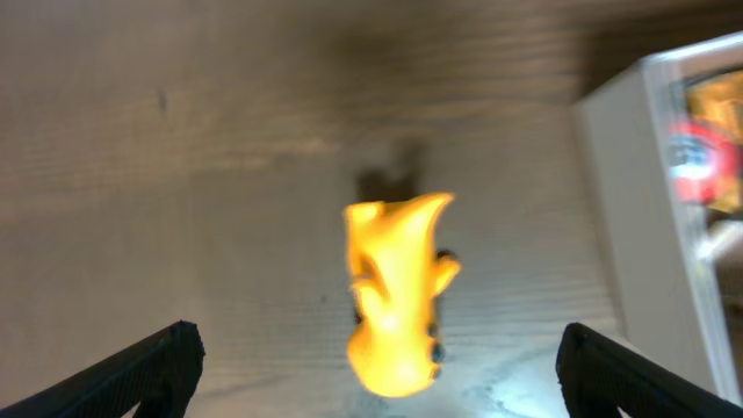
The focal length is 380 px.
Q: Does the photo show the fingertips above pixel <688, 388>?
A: yes
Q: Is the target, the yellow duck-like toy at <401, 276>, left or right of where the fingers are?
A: right
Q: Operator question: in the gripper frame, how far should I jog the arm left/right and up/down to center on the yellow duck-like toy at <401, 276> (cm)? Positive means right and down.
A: 1.8, 7.3
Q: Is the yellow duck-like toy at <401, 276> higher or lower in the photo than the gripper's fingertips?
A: higher
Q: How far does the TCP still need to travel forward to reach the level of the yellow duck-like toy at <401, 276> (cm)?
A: 12.7
